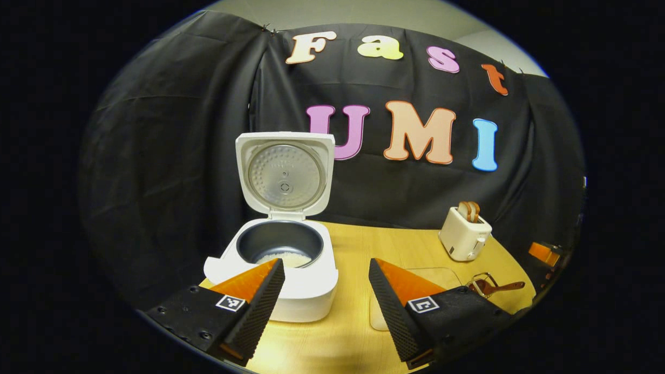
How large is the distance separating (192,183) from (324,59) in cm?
89.5

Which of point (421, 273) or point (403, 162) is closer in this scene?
point (421, 273)

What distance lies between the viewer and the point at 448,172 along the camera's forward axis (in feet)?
2.17

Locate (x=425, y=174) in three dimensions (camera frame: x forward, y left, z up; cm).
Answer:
(69.7, -42.1, 6.7)

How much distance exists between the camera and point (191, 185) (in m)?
0.51

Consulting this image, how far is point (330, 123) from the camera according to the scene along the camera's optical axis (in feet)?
2.47

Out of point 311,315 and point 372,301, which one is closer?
point 311,315

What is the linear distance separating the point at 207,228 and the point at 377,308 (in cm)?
75.3

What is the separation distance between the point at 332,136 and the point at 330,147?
0.108 feet

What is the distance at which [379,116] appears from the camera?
0.67 m

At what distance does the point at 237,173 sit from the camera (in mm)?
741

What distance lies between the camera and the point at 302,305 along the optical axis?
19.5 centimetres

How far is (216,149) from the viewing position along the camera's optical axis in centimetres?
61.7

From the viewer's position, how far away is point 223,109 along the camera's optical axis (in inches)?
23.09

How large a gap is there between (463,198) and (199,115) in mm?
1251

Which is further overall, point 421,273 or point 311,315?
point 421,273

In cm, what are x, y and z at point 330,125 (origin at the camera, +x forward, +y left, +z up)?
(75.6, 1.1, 32.5)
